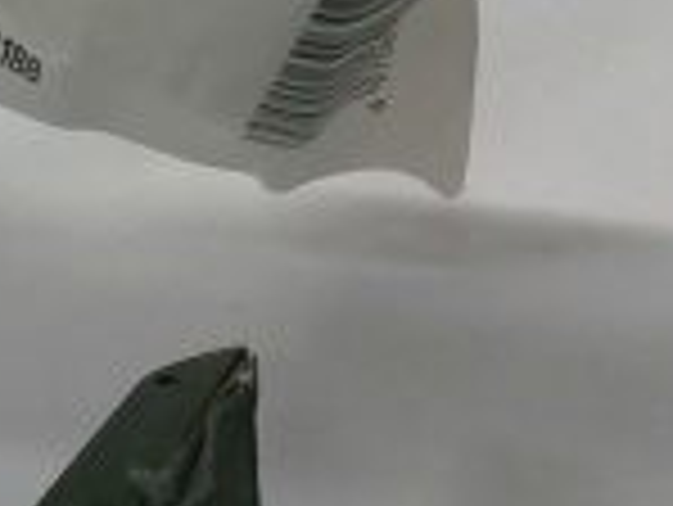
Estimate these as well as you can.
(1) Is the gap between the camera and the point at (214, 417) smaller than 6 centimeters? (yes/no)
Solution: no
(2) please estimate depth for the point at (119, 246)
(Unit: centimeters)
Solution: 20.1 centimeters
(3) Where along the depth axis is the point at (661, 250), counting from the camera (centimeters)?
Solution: 15.9 centimeters
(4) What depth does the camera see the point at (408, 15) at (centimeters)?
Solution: 14.6 centimeters
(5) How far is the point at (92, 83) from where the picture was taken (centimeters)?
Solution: 14.1 centimeters
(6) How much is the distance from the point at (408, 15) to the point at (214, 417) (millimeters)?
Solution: 81 millimeters
